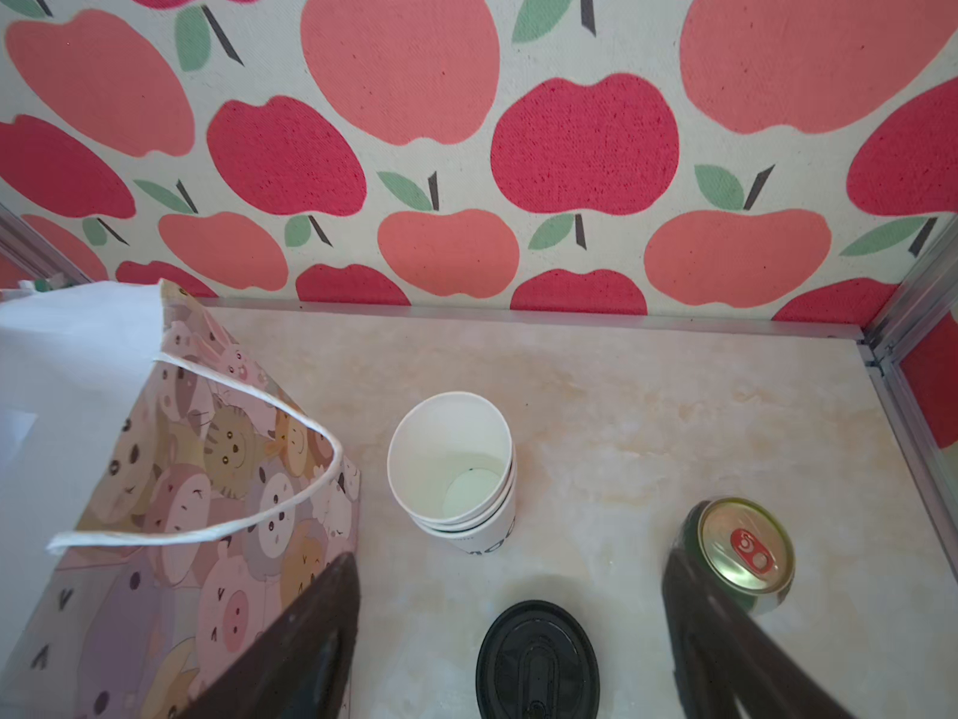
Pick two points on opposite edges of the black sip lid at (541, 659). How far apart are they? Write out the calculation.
True size ≈ 8.6 cm
Endpoints: (478, 659), (596, 659)
Size in the image = 596 - 478 = 118 px
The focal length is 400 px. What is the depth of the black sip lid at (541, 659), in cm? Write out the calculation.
Depth = focal length × true size / size in the image = 400 × 8.6 / 118 = 29.2 cm
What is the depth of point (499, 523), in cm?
30.4
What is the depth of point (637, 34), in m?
0.33
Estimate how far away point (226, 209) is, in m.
0.53
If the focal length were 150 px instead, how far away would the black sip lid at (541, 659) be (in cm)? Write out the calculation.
Depth = focal length × true size / size in the image = 150 × 8.6 / 118 = 10.9 cm
